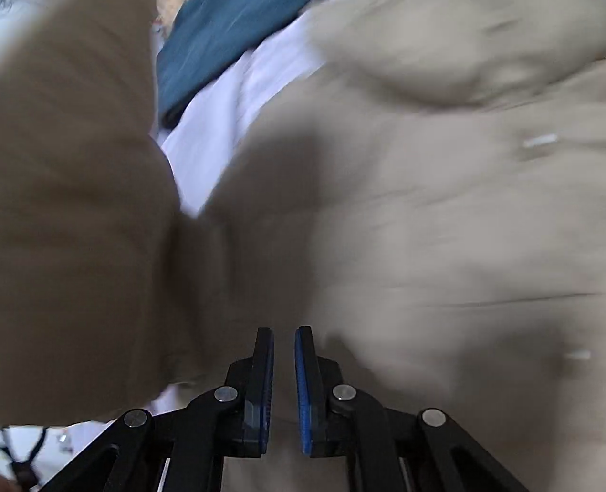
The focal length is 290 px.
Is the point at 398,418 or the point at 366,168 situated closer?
the point at 398,418

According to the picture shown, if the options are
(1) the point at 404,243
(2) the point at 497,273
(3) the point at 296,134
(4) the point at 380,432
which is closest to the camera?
(4) the point at 380,432

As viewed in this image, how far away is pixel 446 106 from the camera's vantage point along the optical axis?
129mm

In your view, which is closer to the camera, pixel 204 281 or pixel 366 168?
pixel 366 168

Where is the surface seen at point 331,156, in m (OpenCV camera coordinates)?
(0.016, -0.050, 0.160)

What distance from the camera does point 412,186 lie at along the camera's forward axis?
0.134 m

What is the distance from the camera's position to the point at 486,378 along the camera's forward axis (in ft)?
0.306

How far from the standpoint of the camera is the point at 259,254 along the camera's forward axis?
0.175 metres

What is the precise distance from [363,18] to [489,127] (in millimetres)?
95

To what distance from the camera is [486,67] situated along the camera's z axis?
106 millimetres

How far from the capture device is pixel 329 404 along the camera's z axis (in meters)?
0.076

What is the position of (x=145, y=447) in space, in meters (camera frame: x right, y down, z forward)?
(-0.038, 0.049, 0.052)

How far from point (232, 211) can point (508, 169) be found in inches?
6.65

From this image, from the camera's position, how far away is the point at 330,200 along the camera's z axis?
0.156m

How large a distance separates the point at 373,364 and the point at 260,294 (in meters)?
0.076

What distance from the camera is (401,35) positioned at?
0.399ft

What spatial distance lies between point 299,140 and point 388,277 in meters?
0.098

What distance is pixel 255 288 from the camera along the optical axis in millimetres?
170

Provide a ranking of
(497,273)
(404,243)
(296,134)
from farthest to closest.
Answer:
(296,134) > (404,243) > (497,273)

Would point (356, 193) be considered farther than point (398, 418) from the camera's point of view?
Yes

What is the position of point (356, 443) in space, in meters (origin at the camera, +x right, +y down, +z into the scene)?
(0.013, 0.046, 0.058)

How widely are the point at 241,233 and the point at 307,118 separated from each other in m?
0.085
